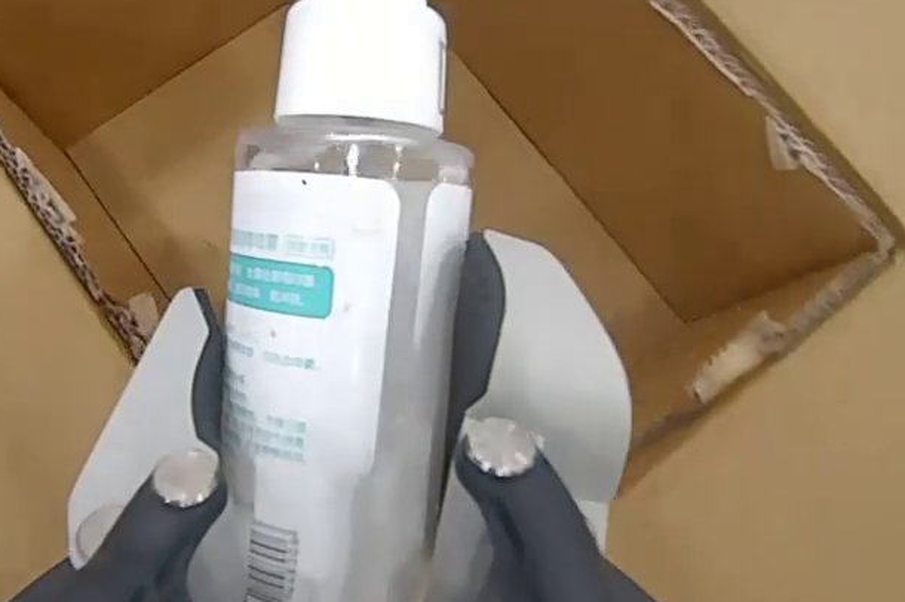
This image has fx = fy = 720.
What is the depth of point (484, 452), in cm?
8.3
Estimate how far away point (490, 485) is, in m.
0.081
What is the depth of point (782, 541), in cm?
19.7
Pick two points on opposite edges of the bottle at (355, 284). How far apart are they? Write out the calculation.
Real size ≈ 3.4 cm
Opposite edges: (229, 276), (455, 291)
Size in pixels = √((455 − 229)² + (291 − 276)²) = 226 px
